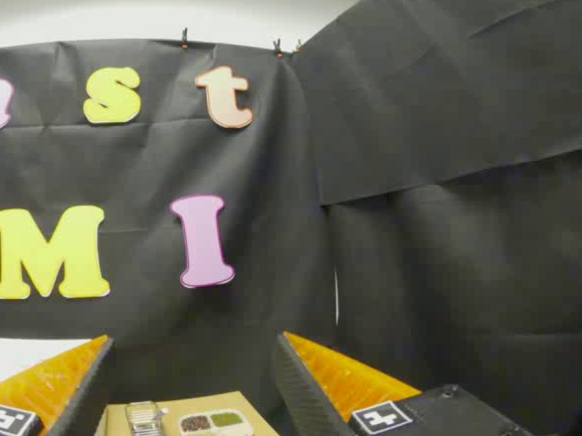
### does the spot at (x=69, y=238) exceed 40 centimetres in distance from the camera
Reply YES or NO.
YES

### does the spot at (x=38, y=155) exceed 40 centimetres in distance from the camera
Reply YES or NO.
YES

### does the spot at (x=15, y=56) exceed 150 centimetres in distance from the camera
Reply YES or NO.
NO

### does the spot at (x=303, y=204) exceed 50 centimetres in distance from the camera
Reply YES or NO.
YES

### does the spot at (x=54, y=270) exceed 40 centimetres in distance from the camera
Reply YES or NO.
YES

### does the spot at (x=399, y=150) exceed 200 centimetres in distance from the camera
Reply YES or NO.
NO

